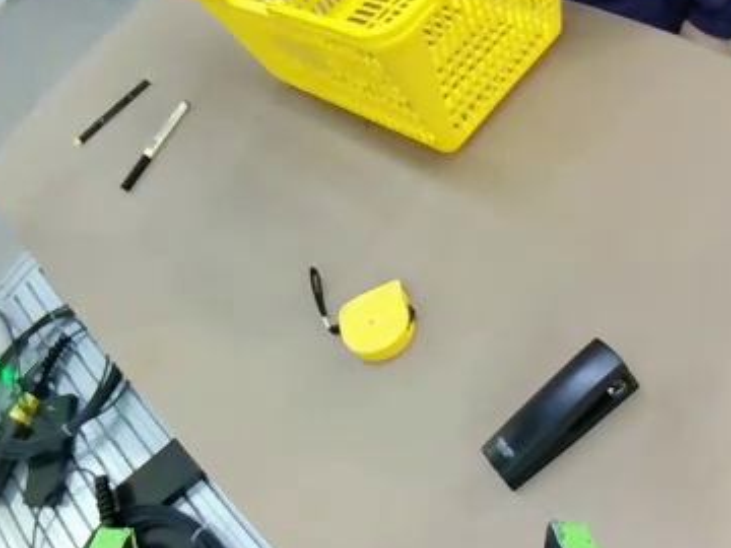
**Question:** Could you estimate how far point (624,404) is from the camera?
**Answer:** About 0.503 m.

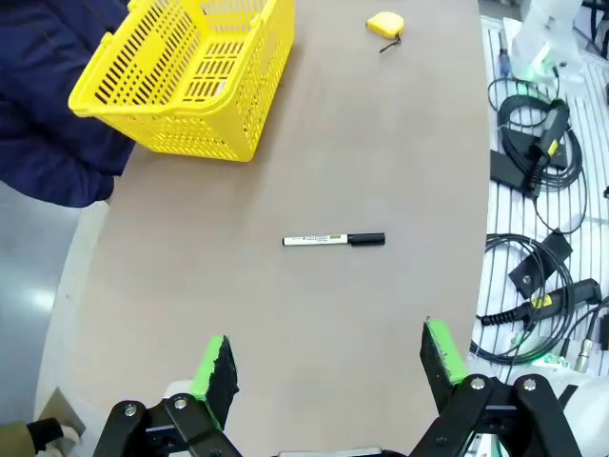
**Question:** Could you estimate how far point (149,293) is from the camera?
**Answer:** About 0.479 m.

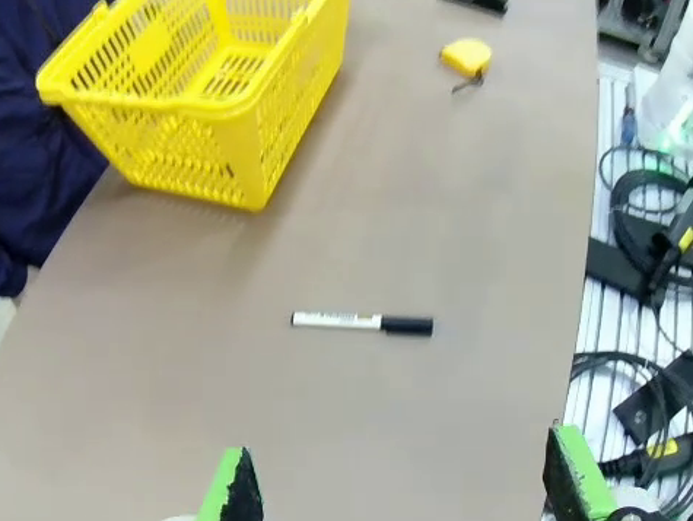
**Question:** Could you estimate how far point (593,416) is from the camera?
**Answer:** About 0.580 m.

